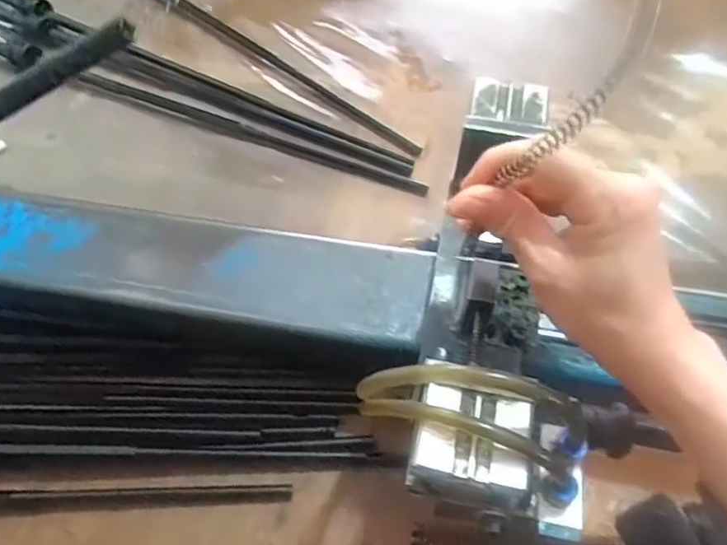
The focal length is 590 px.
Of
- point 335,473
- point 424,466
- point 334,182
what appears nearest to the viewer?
point 424,466

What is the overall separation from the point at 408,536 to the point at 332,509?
0.054 meters

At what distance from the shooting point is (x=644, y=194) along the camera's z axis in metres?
0.243

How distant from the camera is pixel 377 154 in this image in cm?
58.0

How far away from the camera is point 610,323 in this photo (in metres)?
0.254

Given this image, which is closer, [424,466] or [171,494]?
[424,466]

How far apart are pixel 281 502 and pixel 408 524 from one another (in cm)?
8.8

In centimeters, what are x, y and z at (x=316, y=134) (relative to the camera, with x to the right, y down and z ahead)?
(-4.4, -13.0, 56.1)

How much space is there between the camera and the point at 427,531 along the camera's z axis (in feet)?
1.275

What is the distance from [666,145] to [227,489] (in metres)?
0.516

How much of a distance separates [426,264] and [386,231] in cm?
15.3

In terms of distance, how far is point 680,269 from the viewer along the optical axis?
51.0 centimetres

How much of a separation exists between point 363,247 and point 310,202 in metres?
0.145

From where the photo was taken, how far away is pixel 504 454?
26.6 centimetres

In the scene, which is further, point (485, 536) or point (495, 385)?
point (485, 536)

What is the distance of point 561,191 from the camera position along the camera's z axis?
256 millimetres

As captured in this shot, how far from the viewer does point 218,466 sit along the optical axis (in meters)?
0.422

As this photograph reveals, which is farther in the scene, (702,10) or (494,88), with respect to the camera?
(702,10)

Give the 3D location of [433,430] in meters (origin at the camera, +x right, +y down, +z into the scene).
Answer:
(0.032, 0.072, 0.271)

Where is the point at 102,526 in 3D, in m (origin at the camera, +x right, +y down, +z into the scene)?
(-0.172, 0.168, 0.390)

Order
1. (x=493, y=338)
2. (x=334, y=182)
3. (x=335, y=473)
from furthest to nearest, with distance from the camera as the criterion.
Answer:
(x=334, y=182)
(x=335, y=473)
(x=493, y=338)

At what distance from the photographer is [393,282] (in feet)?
1.332

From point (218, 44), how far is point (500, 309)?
0.393 metres
